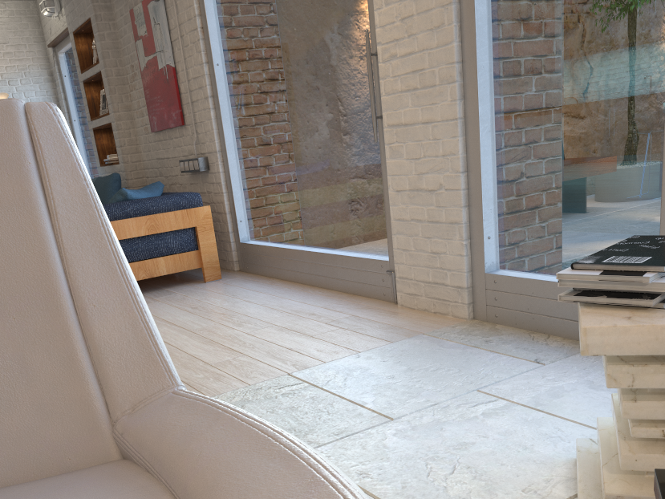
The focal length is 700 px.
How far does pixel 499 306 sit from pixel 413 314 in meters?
0.51

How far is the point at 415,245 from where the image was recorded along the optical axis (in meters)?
3.52

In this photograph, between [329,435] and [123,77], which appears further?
[123,77]

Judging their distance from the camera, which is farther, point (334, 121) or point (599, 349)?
point (334, 121)

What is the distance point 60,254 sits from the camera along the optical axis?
1.16 meters

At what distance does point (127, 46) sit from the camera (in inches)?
255

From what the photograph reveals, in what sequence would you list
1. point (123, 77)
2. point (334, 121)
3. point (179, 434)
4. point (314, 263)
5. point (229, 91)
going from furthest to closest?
1. point (123, 77)
2. point (229, 91)
3. point (314, 263)
4. point (334, 121)
5. point (179, 434)

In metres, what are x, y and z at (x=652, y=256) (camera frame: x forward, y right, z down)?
(1.42, 0.63, 0.02)

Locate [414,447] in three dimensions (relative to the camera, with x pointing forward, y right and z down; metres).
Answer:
(1.97, 0.24, 0.57)

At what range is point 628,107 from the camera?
2.58 m

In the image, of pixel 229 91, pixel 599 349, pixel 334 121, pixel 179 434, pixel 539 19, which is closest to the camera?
pixel 179 434

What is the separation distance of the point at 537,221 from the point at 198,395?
222 cm

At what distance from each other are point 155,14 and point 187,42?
1.73 feet

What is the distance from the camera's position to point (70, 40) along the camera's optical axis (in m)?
7.30

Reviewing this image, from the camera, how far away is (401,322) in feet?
11.1

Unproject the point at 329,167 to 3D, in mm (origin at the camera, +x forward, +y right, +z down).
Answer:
(4247, -21, -467)

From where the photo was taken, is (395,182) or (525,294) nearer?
(525,294)

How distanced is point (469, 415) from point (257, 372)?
1010mm

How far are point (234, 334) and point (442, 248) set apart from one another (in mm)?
1105

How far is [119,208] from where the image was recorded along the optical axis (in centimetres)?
478

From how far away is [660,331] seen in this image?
1.23 meters

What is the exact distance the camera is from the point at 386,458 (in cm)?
192

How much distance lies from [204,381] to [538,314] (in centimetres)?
142
